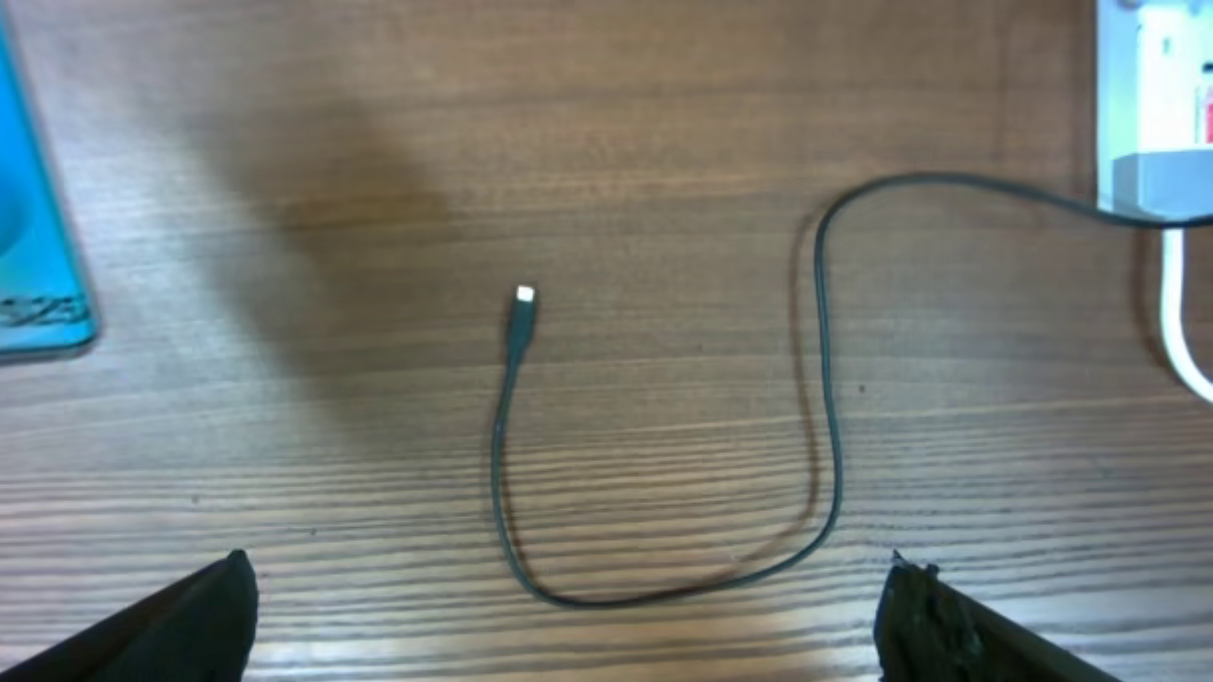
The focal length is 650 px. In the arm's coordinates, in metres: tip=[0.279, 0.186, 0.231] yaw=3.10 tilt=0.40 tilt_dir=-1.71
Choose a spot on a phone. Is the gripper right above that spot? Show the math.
Phone: at (12, 298)
Going straight down, the gripper lands at: (549, 411)
Gap right in the picture ≈ -0.153 m
Gap up in the picture ≈ 0.048 m
Picture right, in the arm's axes = (cos(yaw), sin(yaw)) = (cos(3.10), sin(3.10)) = (-0.999, 0.042)
Picture up, in the arm's axes = (-sin(yaw), cos(yaw)) = (-0.042, -0.999)
Move = gap right · picture right + gap up · picture up = -0.153 · (-0.999, 0.042) + 0.048 · (-0.042, -0.999) = (0.151, -0.054) m
Goal = tip + move = (0.279, 0.186) + (0.151, -0.054) = (0.430, 0.132) m
Length of the move = √(0.151² + (-0.054)²) = 0.160 m
Lined up (within 0.02 m)? 0.160 ≥ 0.02, so no
